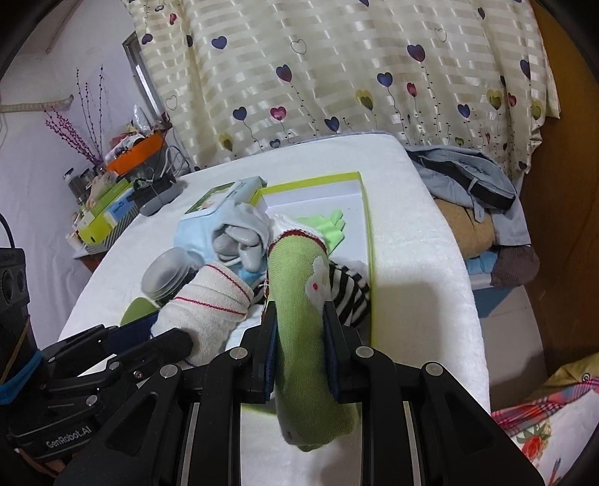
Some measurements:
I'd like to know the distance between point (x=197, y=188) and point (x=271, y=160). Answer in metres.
0.21 m.
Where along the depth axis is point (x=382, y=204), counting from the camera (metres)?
0.28 m.
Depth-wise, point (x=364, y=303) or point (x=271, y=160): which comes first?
Point (x=364, y=303).
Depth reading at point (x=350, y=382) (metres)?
0.07 m.
